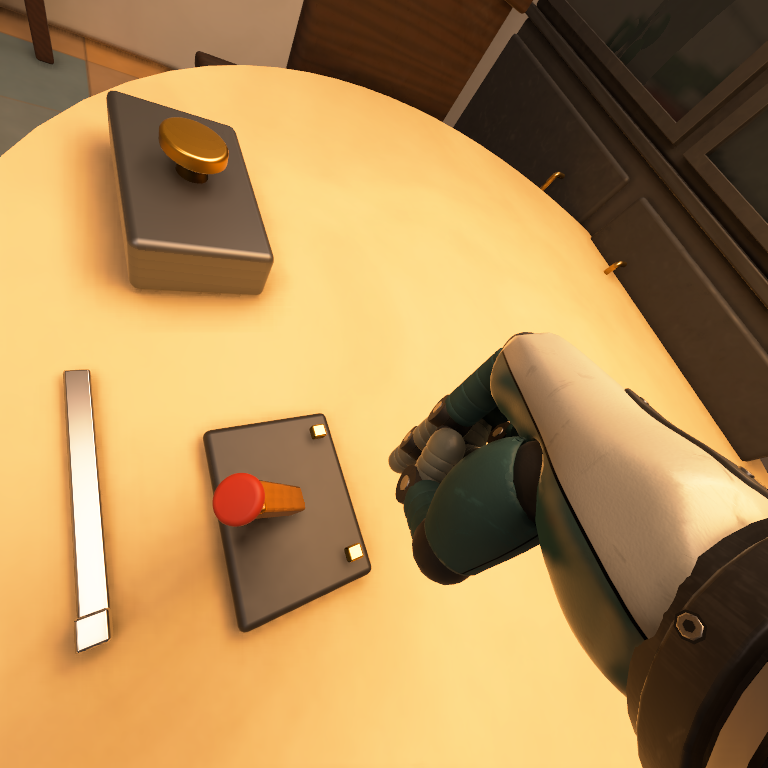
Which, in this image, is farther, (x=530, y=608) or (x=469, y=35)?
(x=469, y=35)

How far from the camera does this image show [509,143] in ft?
4.320

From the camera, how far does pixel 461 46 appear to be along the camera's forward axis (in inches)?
32.94

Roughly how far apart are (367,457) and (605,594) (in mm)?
314

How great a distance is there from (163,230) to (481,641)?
0.465 metres

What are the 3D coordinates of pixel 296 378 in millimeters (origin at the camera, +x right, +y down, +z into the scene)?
(-90, -6, 370)

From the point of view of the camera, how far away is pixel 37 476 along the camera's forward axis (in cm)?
23.8

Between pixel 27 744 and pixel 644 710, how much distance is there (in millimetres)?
298

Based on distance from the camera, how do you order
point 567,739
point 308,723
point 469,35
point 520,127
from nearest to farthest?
point 308,723
point 567,739
point 469,35
point 520,127

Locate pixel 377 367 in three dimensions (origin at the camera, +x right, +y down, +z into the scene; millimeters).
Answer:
(-8, -20, 433)

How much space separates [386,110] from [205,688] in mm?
988

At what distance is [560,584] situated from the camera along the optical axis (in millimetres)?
75

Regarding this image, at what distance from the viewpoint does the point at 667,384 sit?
2.897 feet

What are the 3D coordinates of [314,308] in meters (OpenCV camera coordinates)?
(-0.082, -0.089, 0.426)

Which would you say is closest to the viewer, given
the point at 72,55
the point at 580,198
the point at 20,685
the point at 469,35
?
the point at 20,685

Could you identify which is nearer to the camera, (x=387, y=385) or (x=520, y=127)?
(x=387, y=385)

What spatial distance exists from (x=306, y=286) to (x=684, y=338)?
104.2cm

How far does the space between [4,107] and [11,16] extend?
0.536 meters

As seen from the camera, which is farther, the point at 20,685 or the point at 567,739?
the point at 567,739

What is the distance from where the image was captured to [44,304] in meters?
0.286

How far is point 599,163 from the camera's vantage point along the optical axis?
1.087 m

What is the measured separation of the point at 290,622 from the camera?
27.1 cm

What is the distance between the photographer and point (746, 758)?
42mm
